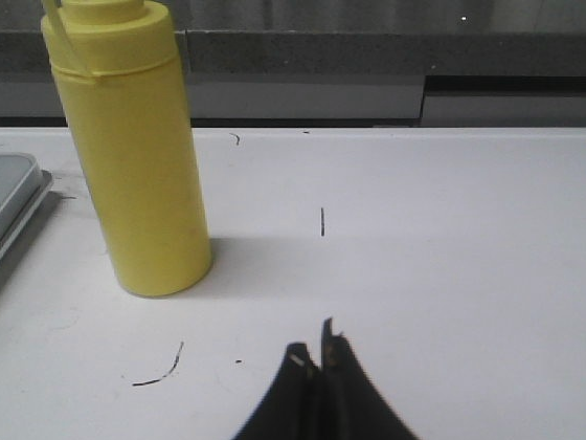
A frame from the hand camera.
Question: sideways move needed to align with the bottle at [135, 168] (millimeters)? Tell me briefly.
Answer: Close to 95 mm to the left.

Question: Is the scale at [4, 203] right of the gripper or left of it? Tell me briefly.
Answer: Left for the scale at [4, 203].

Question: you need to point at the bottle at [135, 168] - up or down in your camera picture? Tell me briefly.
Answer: Up, in the image.

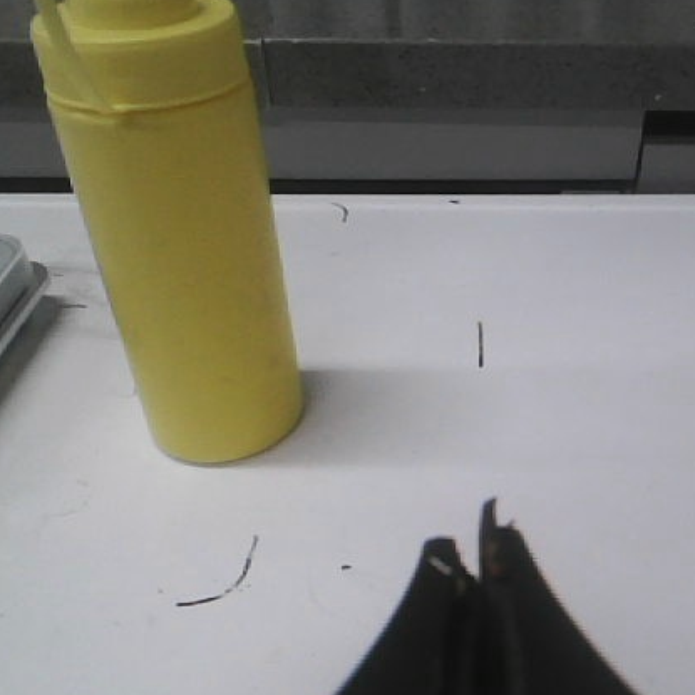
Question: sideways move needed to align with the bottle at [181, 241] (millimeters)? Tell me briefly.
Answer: Close to 94 mm to the left.

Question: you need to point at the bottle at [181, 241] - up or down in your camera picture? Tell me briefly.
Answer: Up, in the image.

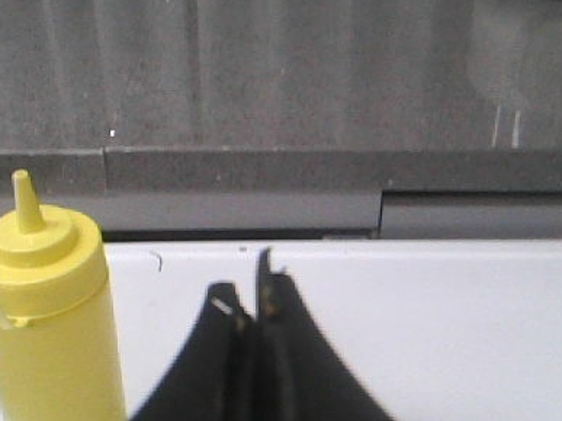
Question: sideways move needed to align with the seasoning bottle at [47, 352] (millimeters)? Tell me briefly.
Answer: Close to 92 mm to the left.

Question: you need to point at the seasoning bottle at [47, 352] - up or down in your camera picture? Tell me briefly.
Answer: Down, in the image.

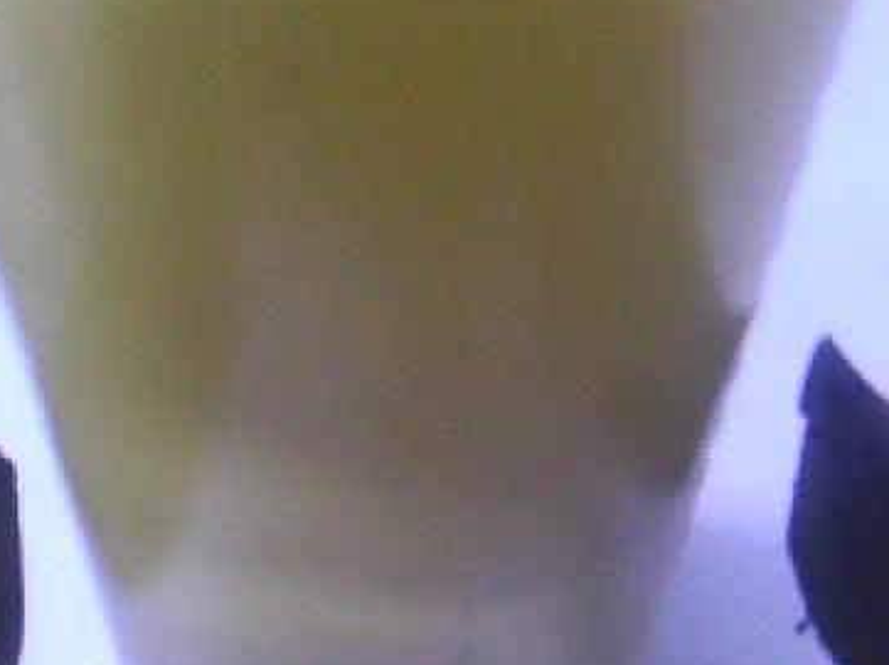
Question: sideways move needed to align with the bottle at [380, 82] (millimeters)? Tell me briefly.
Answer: Close to 2 mm to the left.

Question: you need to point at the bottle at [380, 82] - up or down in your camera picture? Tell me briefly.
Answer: Up, in the image.

